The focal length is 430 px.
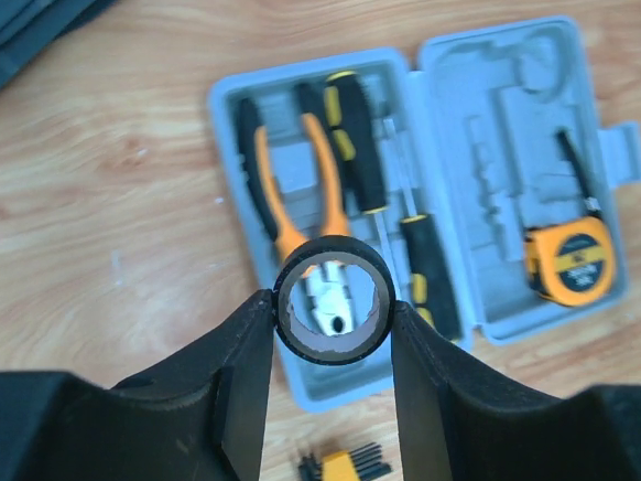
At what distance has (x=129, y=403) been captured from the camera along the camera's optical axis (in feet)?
0.148

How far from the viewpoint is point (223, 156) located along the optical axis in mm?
242

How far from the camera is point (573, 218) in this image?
29.0 cm

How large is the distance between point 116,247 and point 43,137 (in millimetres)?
72

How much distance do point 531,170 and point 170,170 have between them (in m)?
0.237

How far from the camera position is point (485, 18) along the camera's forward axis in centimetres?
29.8

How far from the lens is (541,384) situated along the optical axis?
0.310 metres

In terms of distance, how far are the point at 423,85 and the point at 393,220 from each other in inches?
3.33

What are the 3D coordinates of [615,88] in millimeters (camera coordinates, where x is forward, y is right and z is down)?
(320, 225, -116)

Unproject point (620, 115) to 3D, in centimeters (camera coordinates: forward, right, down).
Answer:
(32.2, 23.1, -9.6)

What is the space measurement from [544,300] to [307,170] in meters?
0.187

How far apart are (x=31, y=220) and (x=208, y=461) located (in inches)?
8.97

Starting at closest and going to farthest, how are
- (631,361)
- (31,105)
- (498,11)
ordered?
(31,105), (498,11), (631,361)

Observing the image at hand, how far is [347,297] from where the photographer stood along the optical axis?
0.259 m

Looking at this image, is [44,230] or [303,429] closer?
[44,230]

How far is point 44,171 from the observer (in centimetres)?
24.5

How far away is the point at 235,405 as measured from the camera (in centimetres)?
8.9

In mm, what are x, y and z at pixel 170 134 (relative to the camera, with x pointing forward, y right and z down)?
(258, -88, -63)

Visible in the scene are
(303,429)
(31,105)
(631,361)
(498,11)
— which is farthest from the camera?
(631,361)

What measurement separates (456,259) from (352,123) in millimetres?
107

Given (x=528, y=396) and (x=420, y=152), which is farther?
(x=420, y=152)

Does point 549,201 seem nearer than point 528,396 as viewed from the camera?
No

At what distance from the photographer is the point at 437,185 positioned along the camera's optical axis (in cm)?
26.8
